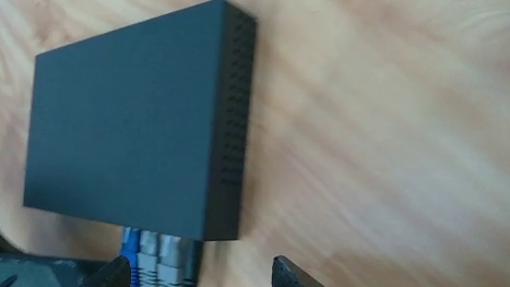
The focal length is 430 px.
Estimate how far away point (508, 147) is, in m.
0.12
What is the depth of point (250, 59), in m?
0.18
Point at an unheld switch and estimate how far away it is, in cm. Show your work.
Location: (128, 123)
Edge pixels: (130, 226), (147, 20)
Apparent size = √((147 - 130)² + (226 - 20)²) = 207 px
Actual size ≈ 9.7 cm
Distance = focal length × actual size / apparent size = 430 × 9.7 / 207 = 20.1 cm
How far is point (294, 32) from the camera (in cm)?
17.4
